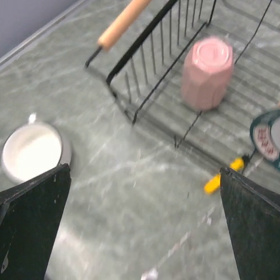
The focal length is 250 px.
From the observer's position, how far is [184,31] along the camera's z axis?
535mm

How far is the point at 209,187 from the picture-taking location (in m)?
0.426

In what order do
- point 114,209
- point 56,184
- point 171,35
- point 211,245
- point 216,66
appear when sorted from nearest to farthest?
point 56,184 < point 216,66 < point 211,245 < point 114,209 < point 171,35

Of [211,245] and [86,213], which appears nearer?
[211,245]

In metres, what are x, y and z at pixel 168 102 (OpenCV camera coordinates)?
(0.056, -0.073, 0.492)

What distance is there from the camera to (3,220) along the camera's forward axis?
8.7 cm

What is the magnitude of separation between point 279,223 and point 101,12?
0.602m

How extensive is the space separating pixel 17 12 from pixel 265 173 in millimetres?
599

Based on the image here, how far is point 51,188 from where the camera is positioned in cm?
12.5

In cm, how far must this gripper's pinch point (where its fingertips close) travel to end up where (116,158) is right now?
32.5

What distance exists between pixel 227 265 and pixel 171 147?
0.710 ft

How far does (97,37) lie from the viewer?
55.3 cm

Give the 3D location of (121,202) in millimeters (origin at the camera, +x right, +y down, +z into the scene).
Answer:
(-33, 110, 447)

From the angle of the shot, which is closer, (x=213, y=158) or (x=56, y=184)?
(x=56, y=184)

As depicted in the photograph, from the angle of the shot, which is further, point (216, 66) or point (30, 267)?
point (216, 66)

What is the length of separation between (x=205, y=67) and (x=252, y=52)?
0.217 meters

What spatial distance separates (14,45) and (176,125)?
426 mm

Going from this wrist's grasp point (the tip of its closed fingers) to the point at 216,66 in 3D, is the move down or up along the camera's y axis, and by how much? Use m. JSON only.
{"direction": "up", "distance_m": 0.123}

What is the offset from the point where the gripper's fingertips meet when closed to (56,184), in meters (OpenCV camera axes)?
(-0.045, 0.004, -0.019)

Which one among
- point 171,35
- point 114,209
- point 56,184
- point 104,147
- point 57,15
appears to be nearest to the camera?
point 56,184

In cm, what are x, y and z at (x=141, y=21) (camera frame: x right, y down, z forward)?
(0.4, -26.0, 55.4)

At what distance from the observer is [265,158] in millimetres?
438

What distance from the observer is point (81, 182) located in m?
0.465

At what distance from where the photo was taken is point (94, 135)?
19.25 inches

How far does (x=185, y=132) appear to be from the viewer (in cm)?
47.2

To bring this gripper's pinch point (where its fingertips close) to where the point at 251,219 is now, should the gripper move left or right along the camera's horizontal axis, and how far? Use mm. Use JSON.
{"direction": "right", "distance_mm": 42}

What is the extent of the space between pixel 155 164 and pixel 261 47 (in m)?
0.328
